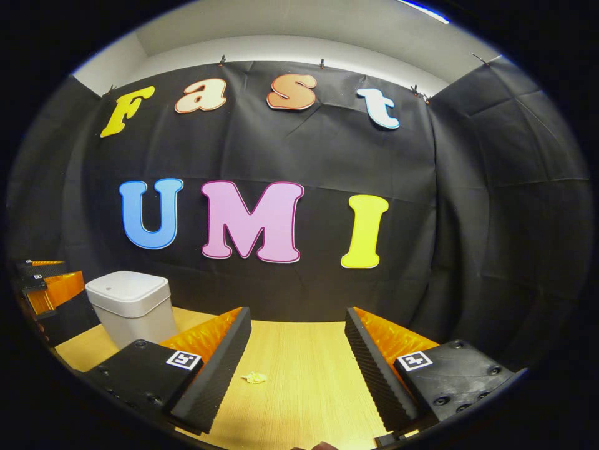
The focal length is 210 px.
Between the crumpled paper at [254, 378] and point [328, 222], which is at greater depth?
point [328, 222]
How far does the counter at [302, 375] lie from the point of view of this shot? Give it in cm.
43.5 centimeters
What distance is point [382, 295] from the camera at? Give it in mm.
781 millimeters
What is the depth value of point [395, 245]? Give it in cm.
76.1 centimeters
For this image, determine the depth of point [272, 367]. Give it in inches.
18.4 inches
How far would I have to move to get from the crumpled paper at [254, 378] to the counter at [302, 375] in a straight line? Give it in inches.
5.7 inches
